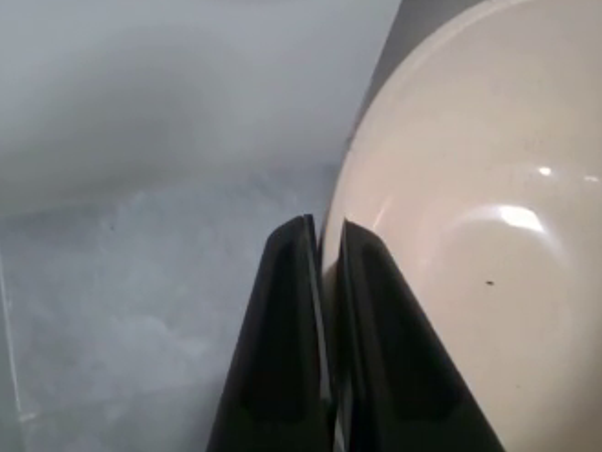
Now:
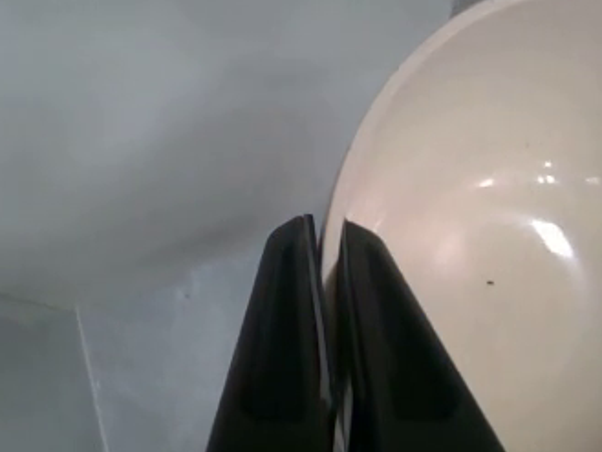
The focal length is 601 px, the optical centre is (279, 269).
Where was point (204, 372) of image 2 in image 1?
[120, 301]
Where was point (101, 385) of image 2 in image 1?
[13, 304]
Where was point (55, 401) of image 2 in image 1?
out of view
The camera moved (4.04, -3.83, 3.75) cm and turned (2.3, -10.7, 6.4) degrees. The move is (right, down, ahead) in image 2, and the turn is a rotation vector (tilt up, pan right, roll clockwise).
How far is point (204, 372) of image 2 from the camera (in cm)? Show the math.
In image 1: (120, 301)
Lens distortion: small
Without the rotation = (120, 301) rotated by (-2.3, 10.7, -6.4) degrees = (241, 335)
Disparity in x = 241 − 204 = 37 px
Pixels from centre = 241 − 279 = -38 px
Depth = (focal length × move right − pixels from centre × move ahead) ÷ disparity = (601 × 4.04 − (-38) × 3.75) ÷ 37 = (2428.04 − (-142.5)) ÷ 37 = 2570.54 ÷ 37 = 69.5 cm
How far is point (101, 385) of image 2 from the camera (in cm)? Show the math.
In image 1: (13, 304)
Lens distortion: small
Without the rotation = (13, 304) rotated by (-2.3, 10.7, -6.4) degrees = (144, 347)
Disparity in x = 144 − 101 = 43 px
Pixels from centre = 144 − 279 = -135 px
Depth = (focal length × move right − pixels from centre × move ahead) ÷ disparity = (601 × 4.04 − (-135) × 3.75) ÷ 43 = (2428.04 − (-506.25)) ÷ 43 = 2934.29 ÷ 43 = 68.2 cm
